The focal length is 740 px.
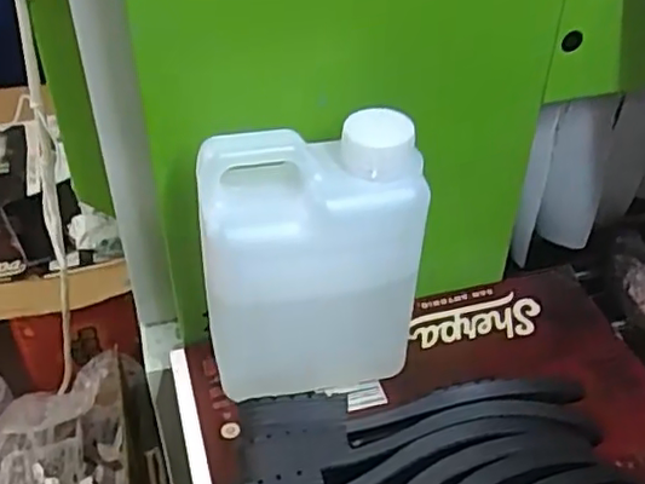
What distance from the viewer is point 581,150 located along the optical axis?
57.6 centimetres

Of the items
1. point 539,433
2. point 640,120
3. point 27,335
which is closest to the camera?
point 539,433

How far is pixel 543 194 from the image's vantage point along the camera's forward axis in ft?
1.92

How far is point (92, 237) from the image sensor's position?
120.4 cm

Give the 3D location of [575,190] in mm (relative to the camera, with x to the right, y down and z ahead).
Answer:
(204, -42, 602)

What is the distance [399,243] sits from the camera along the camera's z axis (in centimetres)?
42.3

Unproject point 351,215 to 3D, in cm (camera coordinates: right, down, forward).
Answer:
(1.6, -1.4, 41.0)

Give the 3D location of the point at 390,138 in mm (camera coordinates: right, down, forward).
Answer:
(37, -56, 406)

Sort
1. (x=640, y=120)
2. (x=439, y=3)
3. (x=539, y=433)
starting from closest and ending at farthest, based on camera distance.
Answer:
(x=539, y=433) < (x=439, y=3) < (x=640, y=120)

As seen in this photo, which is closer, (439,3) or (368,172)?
(368,172)

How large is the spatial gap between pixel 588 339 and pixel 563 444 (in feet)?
0.58

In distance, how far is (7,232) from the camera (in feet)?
4.19

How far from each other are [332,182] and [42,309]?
2.740ft

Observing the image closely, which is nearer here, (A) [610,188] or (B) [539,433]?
(B) [539,433]

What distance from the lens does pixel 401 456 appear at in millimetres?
393

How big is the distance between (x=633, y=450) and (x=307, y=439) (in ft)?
0.75

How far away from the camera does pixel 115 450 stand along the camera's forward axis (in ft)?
4.17

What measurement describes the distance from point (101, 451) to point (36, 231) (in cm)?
39.9

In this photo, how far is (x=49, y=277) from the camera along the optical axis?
1172 mm

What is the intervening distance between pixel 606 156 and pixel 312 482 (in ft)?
1.20

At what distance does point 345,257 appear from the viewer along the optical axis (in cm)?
41.7

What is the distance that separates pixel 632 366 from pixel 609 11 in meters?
0.25

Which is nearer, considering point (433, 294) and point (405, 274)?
point (405, 274)
